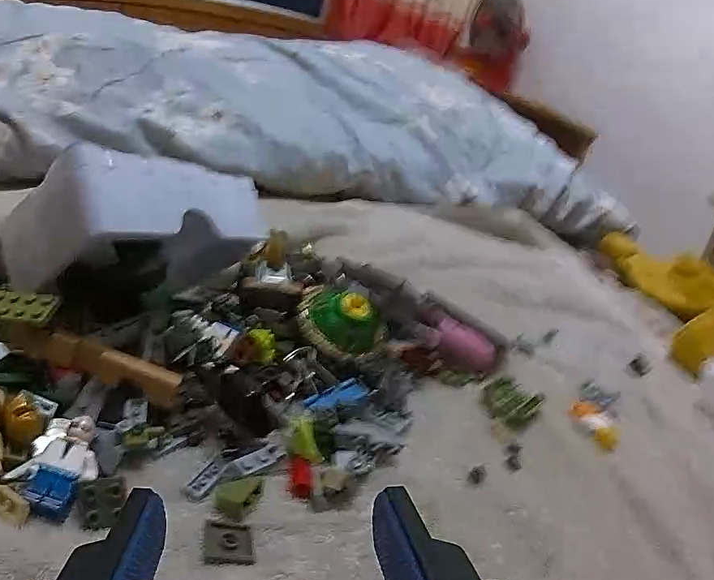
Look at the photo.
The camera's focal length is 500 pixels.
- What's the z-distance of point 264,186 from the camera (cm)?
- It's about 51.5 centimeters away.
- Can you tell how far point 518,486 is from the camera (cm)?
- Maybe 20.8 centimeters.
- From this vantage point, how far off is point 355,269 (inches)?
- Roughly 11.1 inches from the viewpoint.
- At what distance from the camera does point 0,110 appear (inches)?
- Estimated at 14.4 inches.
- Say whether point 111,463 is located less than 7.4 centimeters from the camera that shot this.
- no
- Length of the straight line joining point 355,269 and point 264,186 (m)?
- Roughly 0.271 meters in a straight line.
